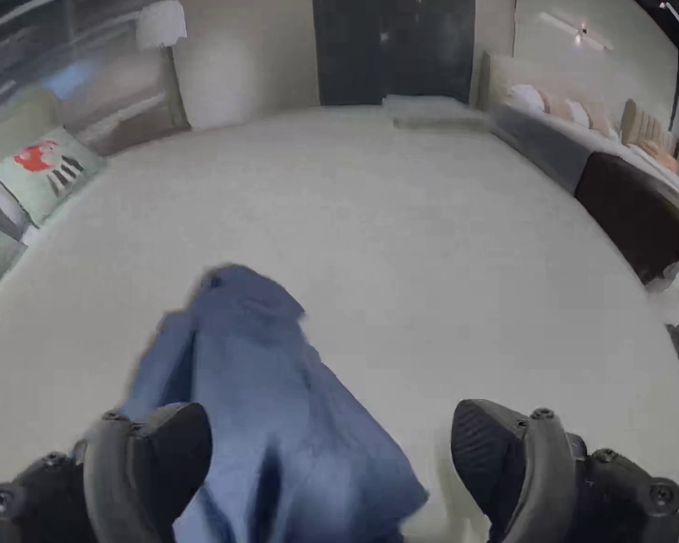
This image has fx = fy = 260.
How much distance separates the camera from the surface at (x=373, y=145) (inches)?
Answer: 20.3 in
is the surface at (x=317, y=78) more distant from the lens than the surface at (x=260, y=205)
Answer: Yes
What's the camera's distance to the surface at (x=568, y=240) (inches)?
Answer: 11.3 in
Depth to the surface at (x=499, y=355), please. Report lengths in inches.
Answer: 7.3 in
